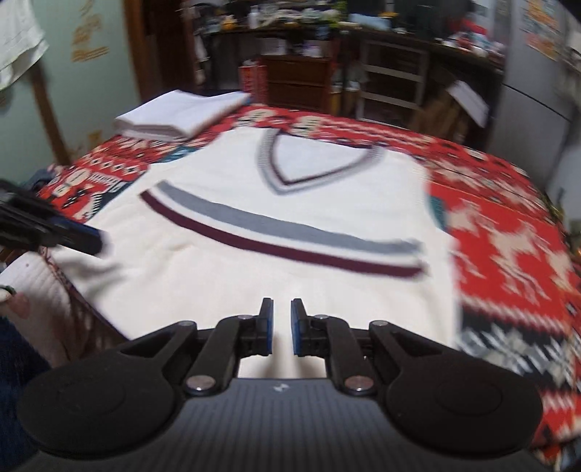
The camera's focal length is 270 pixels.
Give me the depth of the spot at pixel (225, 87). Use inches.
About 88.6 inches.
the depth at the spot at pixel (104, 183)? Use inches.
About 15.2 inches.
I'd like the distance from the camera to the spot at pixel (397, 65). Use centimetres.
About 141.0 centimetres.
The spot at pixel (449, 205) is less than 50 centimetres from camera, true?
Yep.
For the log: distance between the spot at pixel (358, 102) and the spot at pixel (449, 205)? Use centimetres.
About 171.4 centimetres.
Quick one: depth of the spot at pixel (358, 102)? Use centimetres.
About 170.9 centimetres.
